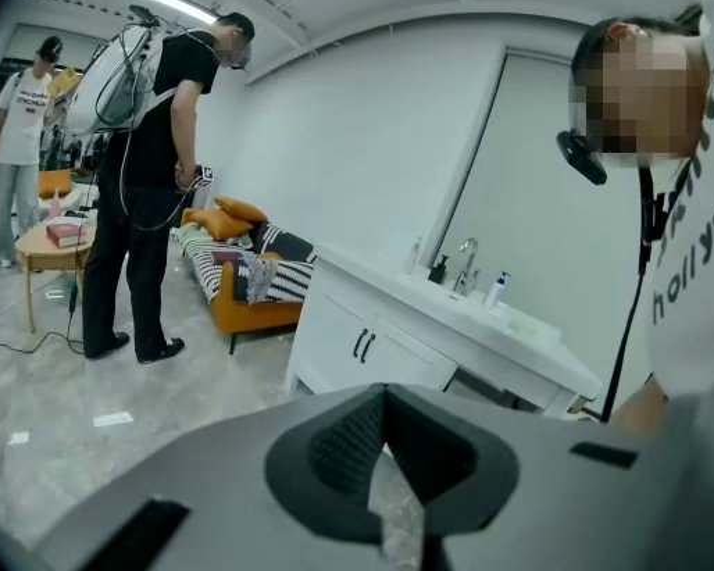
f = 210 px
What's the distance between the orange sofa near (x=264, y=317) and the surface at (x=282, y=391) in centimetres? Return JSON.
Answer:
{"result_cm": 43.3}
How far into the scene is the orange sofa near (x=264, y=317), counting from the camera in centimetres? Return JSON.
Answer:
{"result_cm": 121.6}
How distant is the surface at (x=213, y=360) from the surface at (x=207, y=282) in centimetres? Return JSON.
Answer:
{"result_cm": 44.7}
